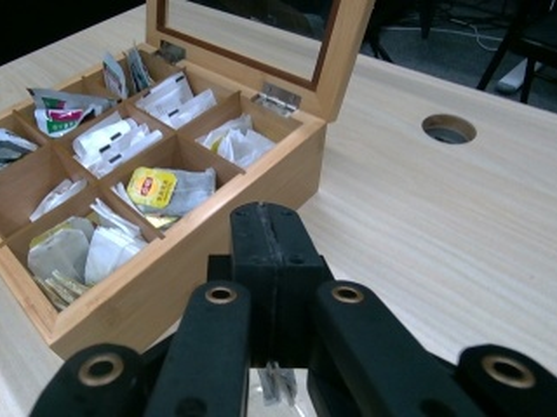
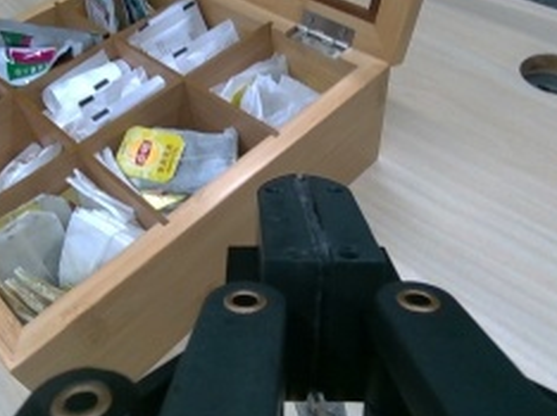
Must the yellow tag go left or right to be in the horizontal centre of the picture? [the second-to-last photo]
Right.
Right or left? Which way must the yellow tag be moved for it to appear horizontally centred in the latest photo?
Right.
